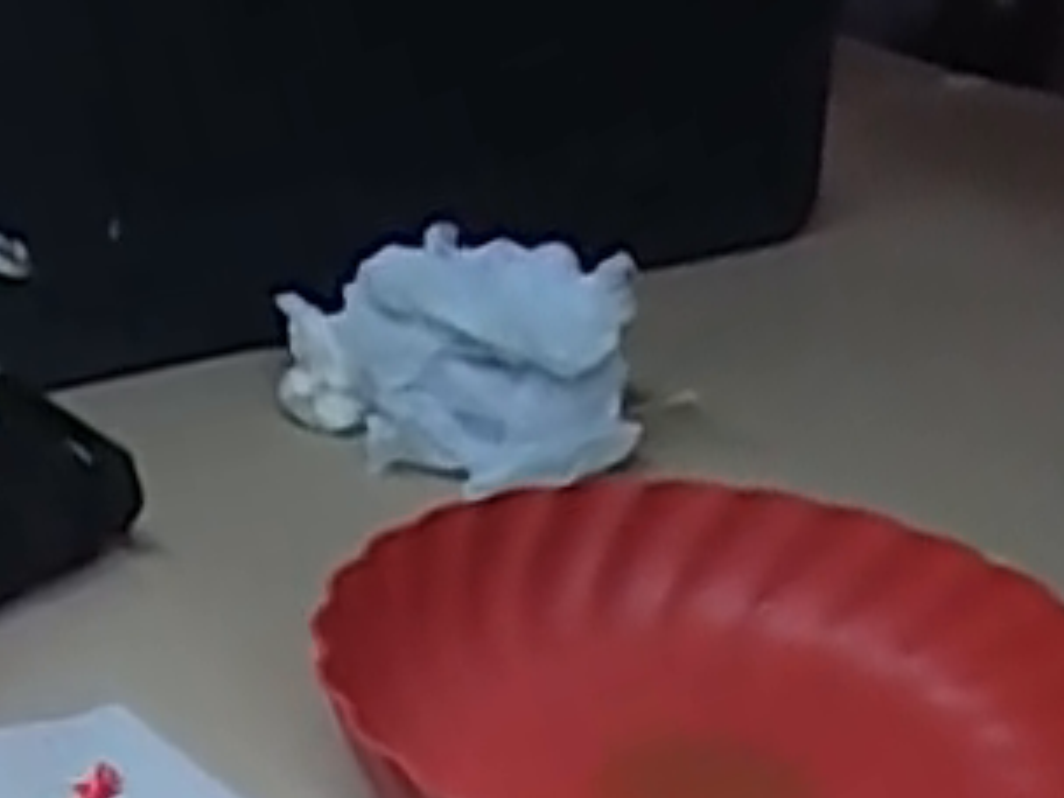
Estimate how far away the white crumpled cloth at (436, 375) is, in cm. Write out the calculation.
Edge pixels: (278, 382), (628, 380)
True span ≈ 14.4 cm
Span in pixels = √((628 − 278)² + (382 − 380)²) = 350 px
Focal length ≈ 2000 px
Depth = focal length × true span ÷ span in pixels = 2000 × 14.4 ÷ 350 = 82.3 cm
